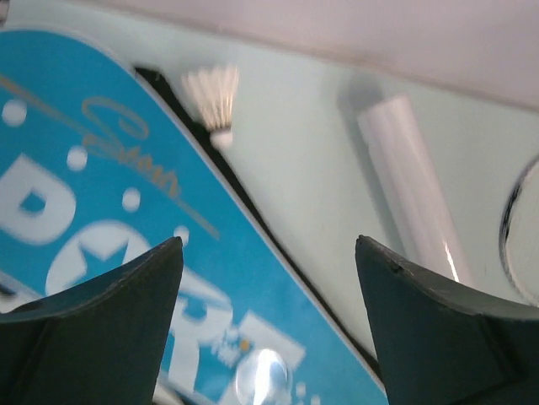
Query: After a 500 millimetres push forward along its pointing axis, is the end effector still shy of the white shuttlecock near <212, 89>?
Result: no
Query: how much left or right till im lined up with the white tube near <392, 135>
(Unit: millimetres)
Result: Just about 137 millimetres right.
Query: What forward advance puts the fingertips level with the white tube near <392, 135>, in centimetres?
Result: Close to 21.3 centimetres.
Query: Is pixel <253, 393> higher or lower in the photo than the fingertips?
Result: In the photo, pixel <253, 393> appears lower than the fingertips.
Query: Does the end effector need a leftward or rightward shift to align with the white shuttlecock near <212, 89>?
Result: Should be left.
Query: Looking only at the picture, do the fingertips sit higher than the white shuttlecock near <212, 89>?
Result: No.
